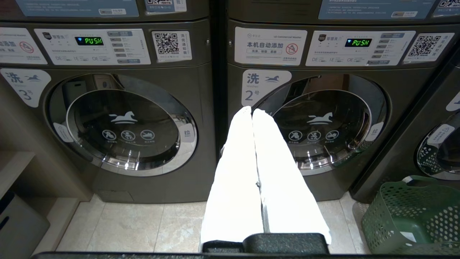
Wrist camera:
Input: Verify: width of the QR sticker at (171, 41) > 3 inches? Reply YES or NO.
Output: YES.
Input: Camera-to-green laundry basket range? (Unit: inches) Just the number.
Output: 49.3
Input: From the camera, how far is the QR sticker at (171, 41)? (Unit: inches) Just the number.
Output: 25.9
